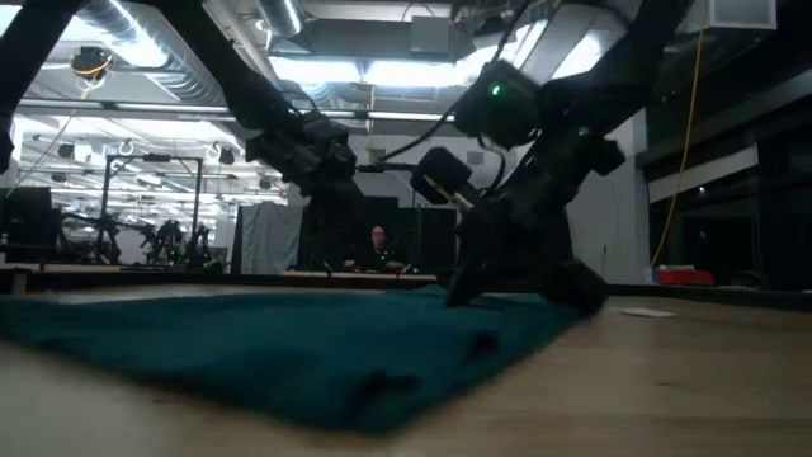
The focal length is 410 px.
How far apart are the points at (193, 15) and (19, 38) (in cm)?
19.3
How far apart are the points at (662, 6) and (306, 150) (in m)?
0.472
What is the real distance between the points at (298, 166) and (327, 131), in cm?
8.4
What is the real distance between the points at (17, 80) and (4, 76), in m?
0.009
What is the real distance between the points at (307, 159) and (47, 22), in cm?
31.6
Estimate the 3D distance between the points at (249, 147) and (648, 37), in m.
0.528
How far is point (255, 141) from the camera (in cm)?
63.6
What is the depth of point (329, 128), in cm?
57.2
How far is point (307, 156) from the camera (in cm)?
62.3
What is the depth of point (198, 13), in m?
0.555
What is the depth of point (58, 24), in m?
0.441
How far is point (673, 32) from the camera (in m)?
0.378
